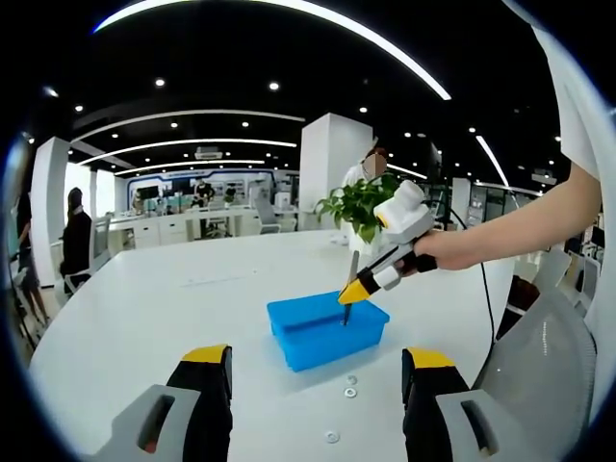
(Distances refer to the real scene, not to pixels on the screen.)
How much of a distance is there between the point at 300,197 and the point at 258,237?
8.976 feet

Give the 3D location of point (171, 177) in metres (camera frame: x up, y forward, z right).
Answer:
(1.934, 4.053, -3.873)

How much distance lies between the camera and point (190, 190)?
167.12 inches

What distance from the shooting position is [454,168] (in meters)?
4.123

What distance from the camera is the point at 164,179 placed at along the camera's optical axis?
3.961m

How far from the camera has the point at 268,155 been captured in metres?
4.762

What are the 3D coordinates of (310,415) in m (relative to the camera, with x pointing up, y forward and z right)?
(-0.186, 0.175, -0.010)

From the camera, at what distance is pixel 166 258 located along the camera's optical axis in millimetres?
660

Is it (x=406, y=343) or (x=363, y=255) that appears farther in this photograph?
(x=363, y=255)

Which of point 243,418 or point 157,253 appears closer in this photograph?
point 243,418

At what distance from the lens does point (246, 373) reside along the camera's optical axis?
22.9 cm

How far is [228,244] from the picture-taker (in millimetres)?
902

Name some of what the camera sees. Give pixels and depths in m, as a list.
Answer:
- potted plant (362, 202): 0.700 m

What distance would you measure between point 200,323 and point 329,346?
0.816 feet

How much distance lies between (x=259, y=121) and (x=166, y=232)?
9.753 ft

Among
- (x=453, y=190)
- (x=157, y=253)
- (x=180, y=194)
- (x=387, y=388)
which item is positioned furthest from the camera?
(x=453, y=190)

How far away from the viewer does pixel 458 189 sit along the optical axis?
180.88 inches

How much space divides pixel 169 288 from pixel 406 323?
582 millimetres
